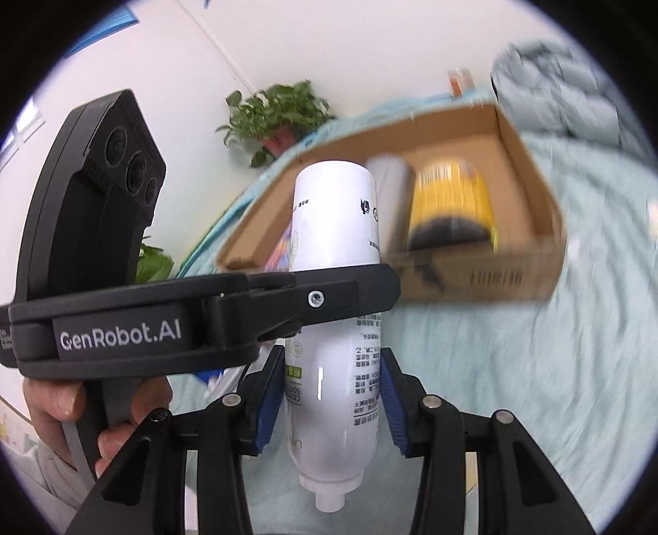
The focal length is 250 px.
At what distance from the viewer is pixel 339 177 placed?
0.107 meters

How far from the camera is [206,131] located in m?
0.787

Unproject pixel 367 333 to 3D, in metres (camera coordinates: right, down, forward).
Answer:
(0.015, 0.021, 0.101)

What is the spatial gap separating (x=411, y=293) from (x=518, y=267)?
0.087 meters

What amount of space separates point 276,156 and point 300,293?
1.077 metres

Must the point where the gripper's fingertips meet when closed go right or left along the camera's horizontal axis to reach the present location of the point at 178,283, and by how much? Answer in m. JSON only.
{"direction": "left", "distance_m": 0.033}

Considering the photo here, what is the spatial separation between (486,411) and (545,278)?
100 millimetres

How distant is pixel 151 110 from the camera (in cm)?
57.3

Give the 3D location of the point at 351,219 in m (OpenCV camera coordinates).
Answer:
(0.008, -0.026, 0.104)

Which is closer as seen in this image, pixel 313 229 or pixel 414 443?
pixel 414 443

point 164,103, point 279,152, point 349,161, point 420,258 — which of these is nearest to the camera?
point 420,258

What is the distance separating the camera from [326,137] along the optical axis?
76.7 centimetres

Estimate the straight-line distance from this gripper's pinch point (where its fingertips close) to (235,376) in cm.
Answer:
19.2

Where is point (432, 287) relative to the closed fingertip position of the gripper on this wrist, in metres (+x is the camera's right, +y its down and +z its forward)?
(0.073, -0.032, 0.047)

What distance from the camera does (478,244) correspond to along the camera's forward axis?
0.141 metres

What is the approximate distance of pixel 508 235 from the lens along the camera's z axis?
0.212 m

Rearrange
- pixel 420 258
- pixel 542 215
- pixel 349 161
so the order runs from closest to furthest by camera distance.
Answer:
pixel 420 258
pixel 542 215
pixel 349 161

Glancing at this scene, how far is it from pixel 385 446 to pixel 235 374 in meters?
0.187

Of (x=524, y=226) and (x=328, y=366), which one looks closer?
(x=328, y=366)

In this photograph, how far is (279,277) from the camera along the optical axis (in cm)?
6.7

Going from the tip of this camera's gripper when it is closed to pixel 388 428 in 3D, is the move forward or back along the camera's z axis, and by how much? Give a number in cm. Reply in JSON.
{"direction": "forward", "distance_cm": 3.7}

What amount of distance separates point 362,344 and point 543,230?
0.235m

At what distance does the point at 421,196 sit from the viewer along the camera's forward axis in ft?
0.641

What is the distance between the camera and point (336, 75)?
0.741m

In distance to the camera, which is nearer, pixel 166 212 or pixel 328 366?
pixel 328 366

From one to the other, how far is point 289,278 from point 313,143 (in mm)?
797

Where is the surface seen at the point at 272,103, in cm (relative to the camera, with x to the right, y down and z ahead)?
(-22.4, -67.8, 76.2)
